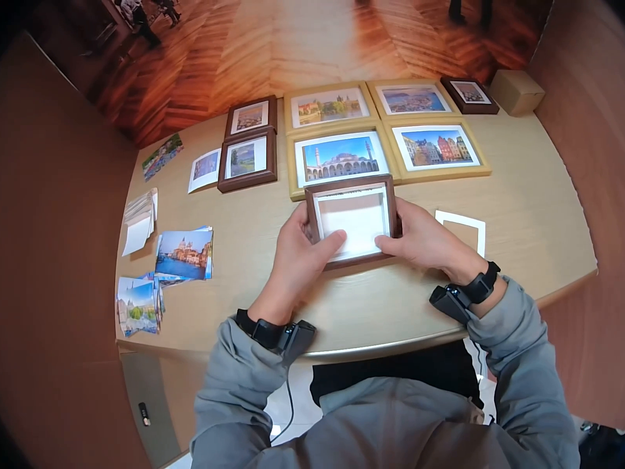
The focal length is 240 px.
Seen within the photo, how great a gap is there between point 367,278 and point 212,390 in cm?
29.8

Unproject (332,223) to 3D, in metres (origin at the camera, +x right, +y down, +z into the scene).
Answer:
(0.029, -0.016, 0.342)

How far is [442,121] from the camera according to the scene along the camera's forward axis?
0.418m

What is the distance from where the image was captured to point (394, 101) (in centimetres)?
46.1

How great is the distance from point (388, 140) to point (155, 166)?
1.948 ft

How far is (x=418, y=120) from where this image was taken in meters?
0.425

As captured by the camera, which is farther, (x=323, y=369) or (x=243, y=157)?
(x=323, y=369)

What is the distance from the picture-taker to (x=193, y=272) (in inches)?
16.39

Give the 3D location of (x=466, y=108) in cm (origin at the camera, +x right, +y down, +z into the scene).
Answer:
(34.6, -29.2, 41.1)

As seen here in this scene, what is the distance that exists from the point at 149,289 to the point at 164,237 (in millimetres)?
120

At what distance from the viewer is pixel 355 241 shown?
343 millimetres

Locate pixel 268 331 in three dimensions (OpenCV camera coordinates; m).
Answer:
(-0.061, 0.131, 0.304)

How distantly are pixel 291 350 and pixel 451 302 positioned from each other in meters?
0.232

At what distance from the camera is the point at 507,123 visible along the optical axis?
40.5 centimetres

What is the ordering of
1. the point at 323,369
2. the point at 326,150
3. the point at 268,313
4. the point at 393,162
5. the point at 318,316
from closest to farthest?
the point at 268,313, the point at 318,316, the point at 393,162, the point at 326,150, the point at 323,369

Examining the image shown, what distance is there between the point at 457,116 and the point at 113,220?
0.887 metres

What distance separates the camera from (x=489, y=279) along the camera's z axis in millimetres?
246

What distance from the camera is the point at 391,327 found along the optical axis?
33.4cm

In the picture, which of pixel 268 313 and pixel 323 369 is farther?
pixel 323 369

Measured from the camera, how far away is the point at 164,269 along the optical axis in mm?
435

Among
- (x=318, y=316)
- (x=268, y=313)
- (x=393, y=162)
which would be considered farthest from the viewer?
(x=393, y=162)

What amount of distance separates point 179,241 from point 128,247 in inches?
6.65

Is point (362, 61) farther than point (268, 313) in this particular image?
Yes
